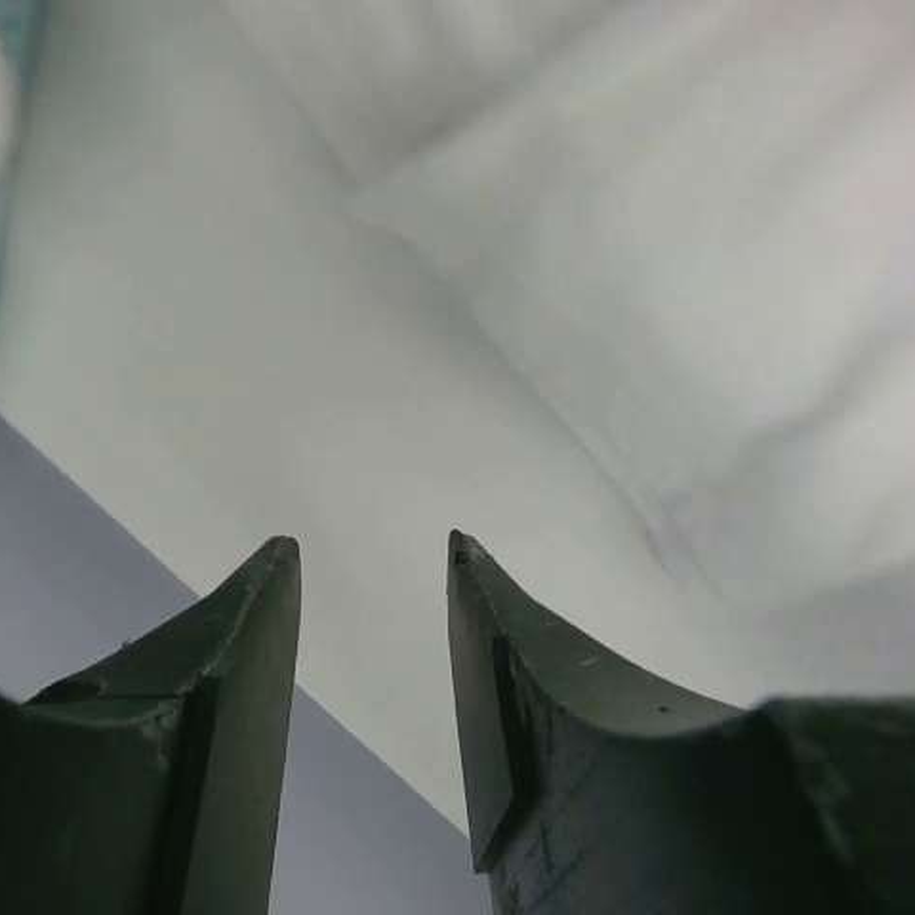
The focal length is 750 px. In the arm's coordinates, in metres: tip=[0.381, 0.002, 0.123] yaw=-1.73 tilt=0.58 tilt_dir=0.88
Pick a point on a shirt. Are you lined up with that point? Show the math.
Shirt: pixel (738, 248)
Going straight down, the gripper lands at: (541, 356)
Error right in the image ~ 0.046 m
Error up in the image ~ 0.040 m
Image right, in the arm's axes = (cos(yaw), sin(yaw)) = (cos(-1.73), sin(-1.73)) = (-0.159, -0.987)
Image up, in the arm's axes = (-sin(yaw), cos(yaw)) = (0.987, -0.159)
Move = error right * image right + error up * image up = 0.046 * (-0.159, -0.987) + 0.040 * (0.987, -0.159) = (0.032, -0.052) m
New position = tip + move = (0.381, 0.002) + (0.032, -0.052) = (0.413, -0.050) m
Distance to move = sqrt(0.032**2 + (-0.052)**2) = 0.061 m
Lined up (within 0.02 m)? 0.061 >= 0.02, so no
